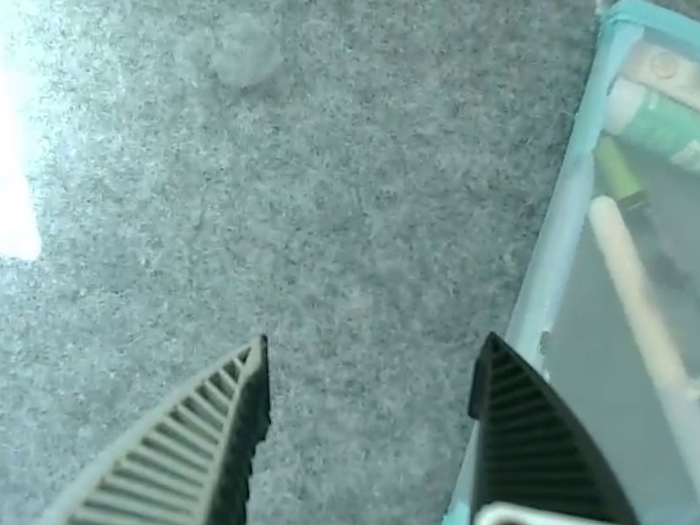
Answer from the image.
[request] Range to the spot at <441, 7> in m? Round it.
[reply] 0.24
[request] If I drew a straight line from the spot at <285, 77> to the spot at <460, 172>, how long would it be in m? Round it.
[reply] 0.08
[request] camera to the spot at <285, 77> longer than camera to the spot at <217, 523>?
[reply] yes
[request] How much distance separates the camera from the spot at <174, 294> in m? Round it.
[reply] 0.22
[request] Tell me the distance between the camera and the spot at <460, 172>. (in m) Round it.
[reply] 0.23
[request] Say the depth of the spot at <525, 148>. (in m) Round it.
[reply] 0.24
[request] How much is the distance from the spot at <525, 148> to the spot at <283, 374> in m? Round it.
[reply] 0.13
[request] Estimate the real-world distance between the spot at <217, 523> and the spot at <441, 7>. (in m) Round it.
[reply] 0.22
